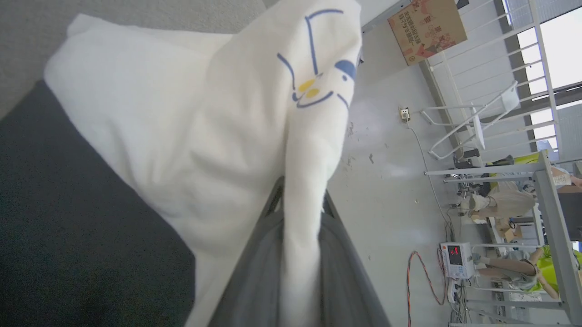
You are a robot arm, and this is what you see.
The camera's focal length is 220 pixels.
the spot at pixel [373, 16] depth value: 43.7 in
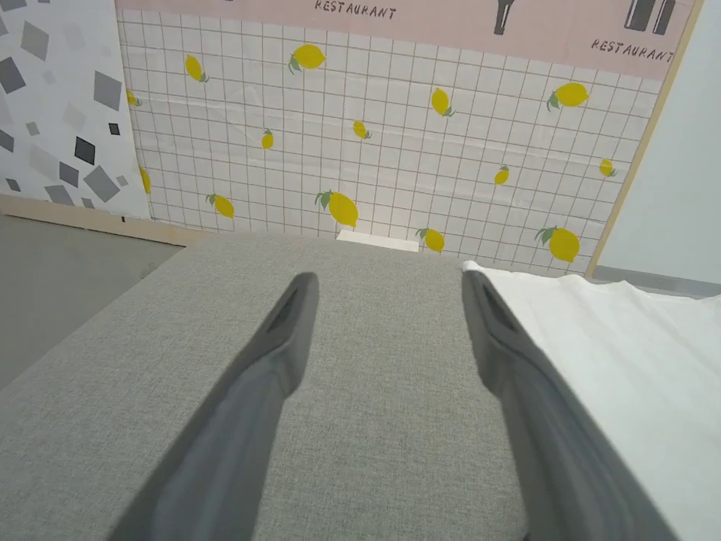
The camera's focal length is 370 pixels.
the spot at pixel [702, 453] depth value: 9.5 in
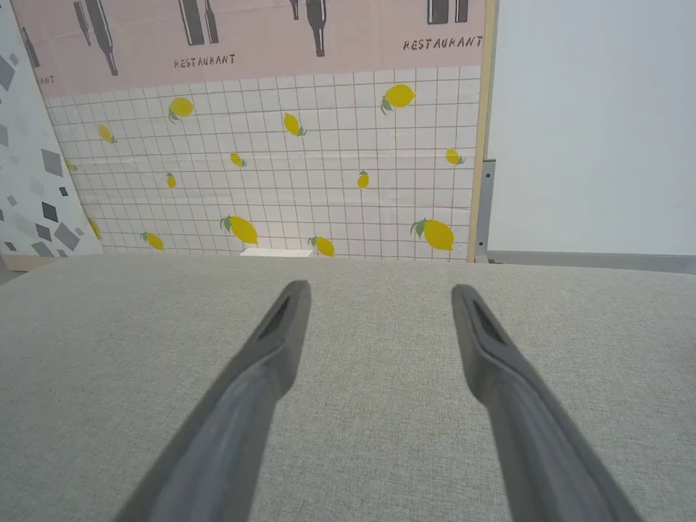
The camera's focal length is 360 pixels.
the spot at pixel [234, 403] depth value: 2.7 in
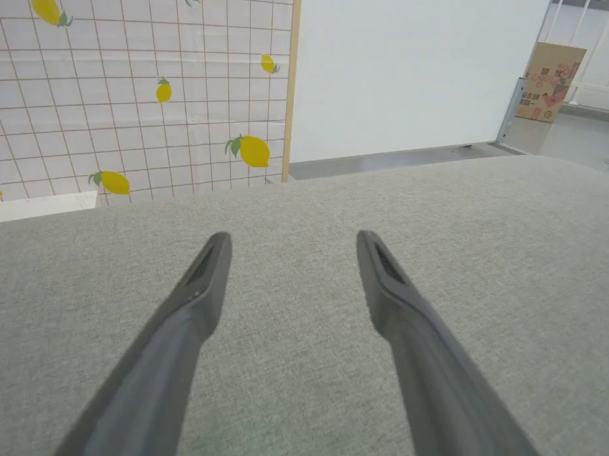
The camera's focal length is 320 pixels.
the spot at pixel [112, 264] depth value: 7.8 in
